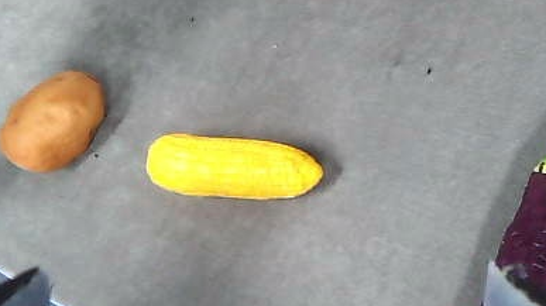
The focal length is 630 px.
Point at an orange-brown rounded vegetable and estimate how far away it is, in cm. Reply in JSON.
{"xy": [54, 120], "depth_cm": 49.9}
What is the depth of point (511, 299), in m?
0.121
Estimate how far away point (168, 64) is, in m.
0.535
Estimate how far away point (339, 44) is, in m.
0.469
